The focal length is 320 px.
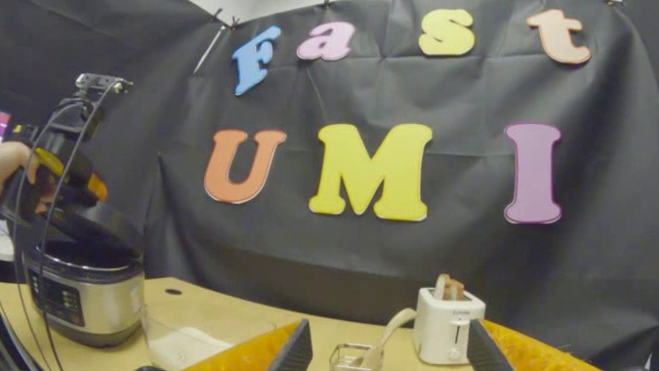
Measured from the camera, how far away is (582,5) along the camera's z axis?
0.725m

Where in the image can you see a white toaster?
(448, 325)

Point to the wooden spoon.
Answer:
(391, 325)

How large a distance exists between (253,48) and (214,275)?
1098mm

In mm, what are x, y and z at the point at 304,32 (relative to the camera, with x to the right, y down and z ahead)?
(-136, -746, 1246)

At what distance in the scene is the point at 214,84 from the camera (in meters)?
1.330

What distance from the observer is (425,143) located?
0.859m

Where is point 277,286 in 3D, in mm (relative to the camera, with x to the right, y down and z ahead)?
(-163, 336, 913)

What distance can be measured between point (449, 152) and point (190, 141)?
0.995m

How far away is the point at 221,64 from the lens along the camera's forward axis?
4.492ft

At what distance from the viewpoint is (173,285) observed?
96.4 centimetres

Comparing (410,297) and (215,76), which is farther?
(215,76)

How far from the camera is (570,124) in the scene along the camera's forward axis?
0.672 metres

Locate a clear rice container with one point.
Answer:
(186,336)

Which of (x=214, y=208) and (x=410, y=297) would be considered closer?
(x=410, y=297)

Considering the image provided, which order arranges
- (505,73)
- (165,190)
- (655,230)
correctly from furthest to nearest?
(165,190)
(505,73)
(655,230)

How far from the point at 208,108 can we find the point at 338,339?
112.9cm

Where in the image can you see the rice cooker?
(84, 296)

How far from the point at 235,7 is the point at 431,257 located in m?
2.191

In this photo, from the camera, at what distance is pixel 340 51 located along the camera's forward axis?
111.7 centimetres

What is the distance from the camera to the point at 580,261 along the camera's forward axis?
1.969 ft
